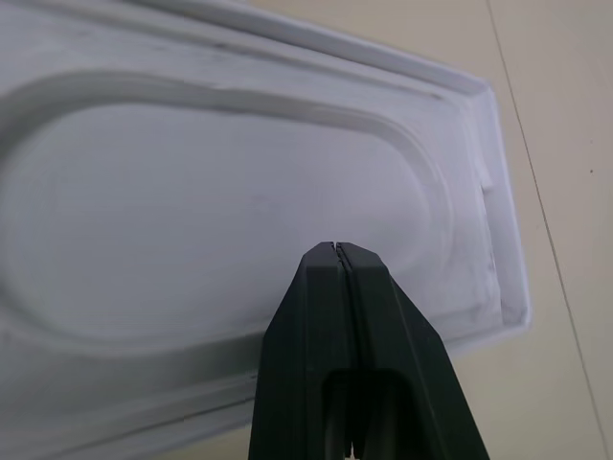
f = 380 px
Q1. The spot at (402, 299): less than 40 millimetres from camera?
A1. No

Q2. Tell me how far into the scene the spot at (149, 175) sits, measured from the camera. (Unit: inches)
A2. About 3.4 inches

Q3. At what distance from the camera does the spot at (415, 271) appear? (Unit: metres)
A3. About 0.123 metres

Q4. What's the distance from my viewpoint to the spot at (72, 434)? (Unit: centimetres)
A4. About 7.0 centimetres

